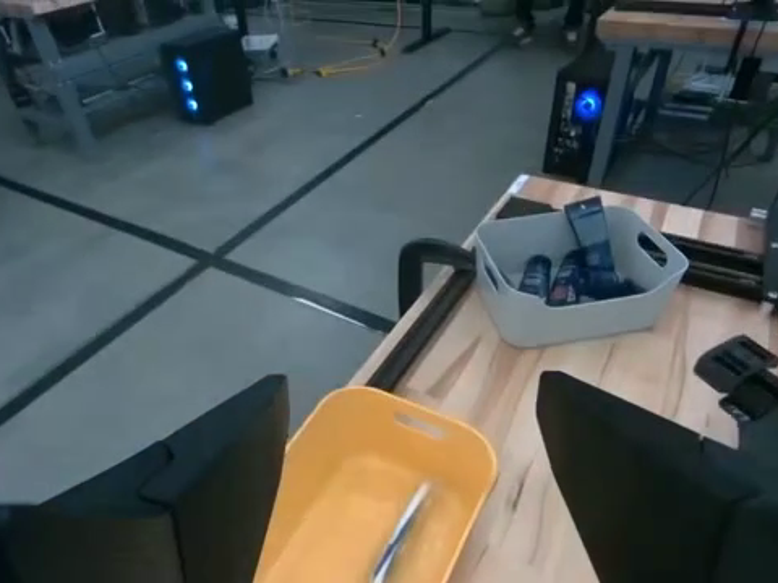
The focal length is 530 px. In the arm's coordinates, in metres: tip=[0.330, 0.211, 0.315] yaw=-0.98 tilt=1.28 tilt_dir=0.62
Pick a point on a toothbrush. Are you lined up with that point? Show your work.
Toothbrush: pixel (401, 527)
Where the gripper would land, going straight down: below the picture
Gap right in the picture: about -0.013 m
Gap up in the picture: about 0.146 m
Picture right, in the arm's axes = (cos(yaw), sin(yaw)) = (cos(-0.98), sin(-0.98)) = (0.557, -0.830)
Picture up, in the arm's axes = (-sin(yaw), cos(yaw)) = (0.830, 0.557)
Move = gap right * picture right + gap up * picture up = -0.013 * (0.557, -0.830) + 0.146 * (0.830, 0.557) = (0.114, 0.092) m
Target = tip + move = (0.330, 0.211) + (0.114, 0.092) = (0.444, 0.303) m
Distance to move = sqrt(0.114^2 + 0.092^2) = 0.146 m
Lined up (within 0.02 m)? 0.146 >= 0.02, so no
